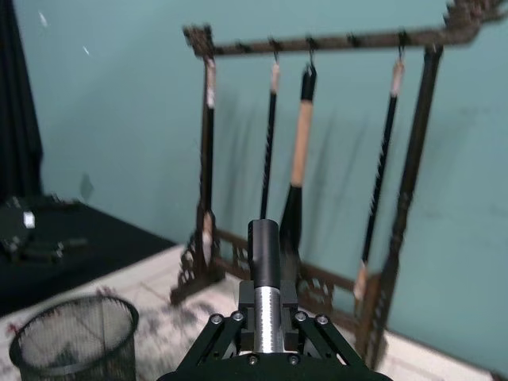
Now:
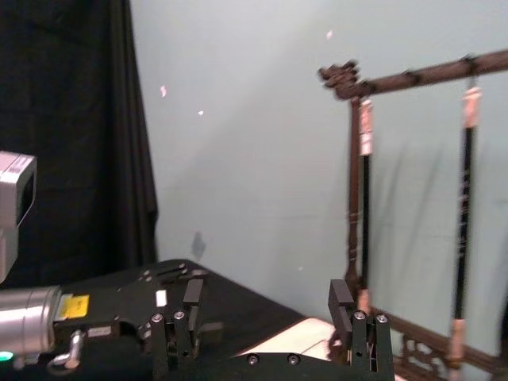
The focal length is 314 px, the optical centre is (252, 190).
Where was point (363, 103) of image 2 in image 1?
[210, 63]
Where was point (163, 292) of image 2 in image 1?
[31, 216]
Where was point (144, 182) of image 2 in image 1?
[24, 120]
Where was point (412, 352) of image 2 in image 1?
[238, 256]
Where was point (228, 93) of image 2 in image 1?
[114, 34]
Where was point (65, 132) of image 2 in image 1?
out of view
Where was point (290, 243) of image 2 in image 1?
[168, 183]
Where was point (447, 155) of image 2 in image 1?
[282, 113]
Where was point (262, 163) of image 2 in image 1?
[145, 108]
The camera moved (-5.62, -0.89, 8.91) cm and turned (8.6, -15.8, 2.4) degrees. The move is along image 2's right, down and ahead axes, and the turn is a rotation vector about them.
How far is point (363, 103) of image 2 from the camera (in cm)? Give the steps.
In image 1: (210, 63)
Lens distortion: small
Without the rotation = (210, 63) rotated by (-8.6, 15.8, -2.4) degrees = (293, 115)
Parallax in x = 293 - 363 = -70 px
Pixels from centre = 293 - 252 = 41 px
Depth = (focal length · move right - pixels from centre · move ahead) / parallax = (314 · (-5.62) - 41 · 8.91) / (-70) = (-1764.68 - 365.31) / (-70) = -2129.99 / (-70) = 30.4 cm
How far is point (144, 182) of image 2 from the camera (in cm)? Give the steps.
In image 1: (24, 120)
Lens distortion: small
Without the rotation = (24, 120) rotated by (-8.6, 15.8, -2.4) degrees = (138, 181)
Parallax in x = 138 - 144 = -6 px, too small to triangulate
Estimated depth ≈ 95.4 cm
